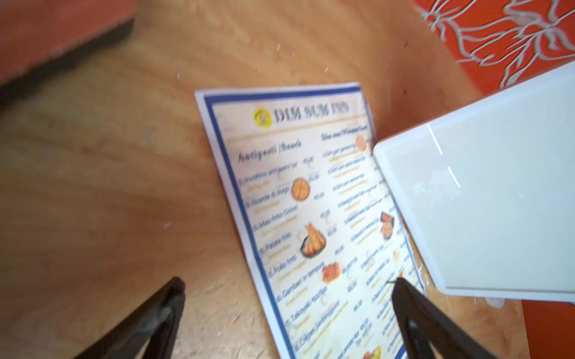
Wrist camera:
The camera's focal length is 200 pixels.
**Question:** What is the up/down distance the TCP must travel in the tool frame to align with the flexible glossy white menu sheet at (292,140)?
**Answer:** Up: 28 millimetres

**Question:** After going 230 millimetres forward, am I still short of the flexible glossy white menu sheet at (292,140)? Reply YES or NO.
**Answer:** NO

